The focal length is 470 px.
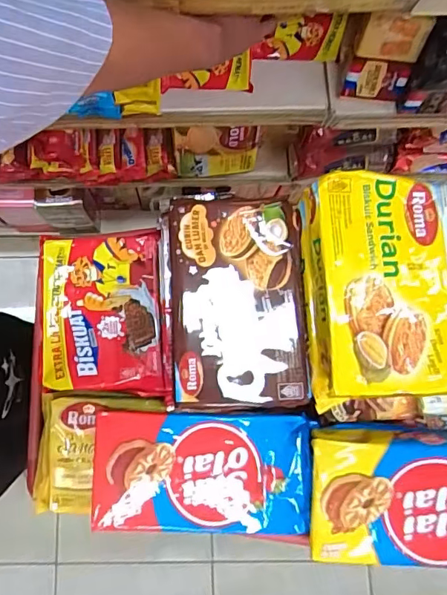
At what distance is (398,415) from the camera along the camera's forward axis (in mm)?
518

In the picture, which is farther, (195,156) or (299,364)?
(195,156)

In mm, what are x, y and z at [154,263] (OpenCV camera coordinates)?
(-78, -40, 522)

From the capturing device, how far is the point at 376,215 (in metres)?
0.440

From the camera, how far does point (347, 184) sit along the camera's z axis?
1.428ft

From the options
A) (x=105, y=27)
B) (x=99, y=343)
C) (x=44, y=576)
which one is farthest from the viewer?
(x=44, y=576)

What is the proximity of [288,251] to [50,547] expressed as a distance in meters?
1.238

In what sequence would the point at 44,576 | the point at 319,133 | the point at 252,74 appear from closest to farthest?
the point at 252,74 < the point at 319,133 < the point at 44,576

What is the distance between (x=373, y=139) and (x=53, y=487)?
0.747m

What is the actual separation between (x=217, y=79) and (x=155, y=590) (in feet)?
4.229

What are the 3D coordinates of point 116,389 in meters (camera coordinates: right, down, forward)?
(-0.116, 0.096, 0.510)

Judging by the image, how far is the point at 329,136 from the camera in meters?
0.834

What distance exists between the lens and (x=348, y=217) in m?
0.434

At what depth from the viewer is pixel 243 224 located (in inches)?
17.80

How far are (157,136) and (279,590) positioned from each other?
120.6 centimetres

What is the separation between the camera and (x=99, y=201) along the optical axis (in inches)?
44.65

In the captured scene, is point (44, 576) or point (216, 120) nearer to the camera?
point (216, 120)

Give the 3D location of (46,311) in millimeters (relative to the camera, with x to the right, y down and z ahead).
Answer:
(-199, 15, 513)

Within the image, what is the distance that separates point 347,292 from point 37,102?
0.298 m

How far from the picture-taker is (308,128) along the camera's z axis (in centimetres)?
83.6

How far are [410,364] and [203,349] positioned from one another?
17.8 cm

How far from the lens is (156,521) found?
49.7cm

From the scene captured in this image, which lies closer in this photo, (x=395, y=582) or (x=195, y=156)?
(x=195, y=156)
